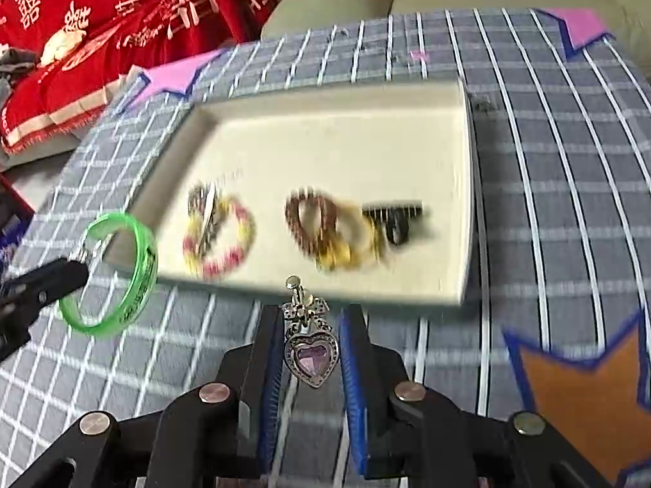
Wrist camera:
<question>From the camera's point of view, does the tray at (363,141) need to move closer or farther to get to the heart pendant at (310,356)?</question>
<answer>Closer.</answer>
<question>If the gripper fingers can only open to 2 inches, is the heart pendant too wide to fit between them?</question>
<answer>No.</answer>
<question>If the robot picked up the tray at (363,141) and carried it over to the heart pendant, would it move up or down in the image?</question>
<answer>Down.</answer>
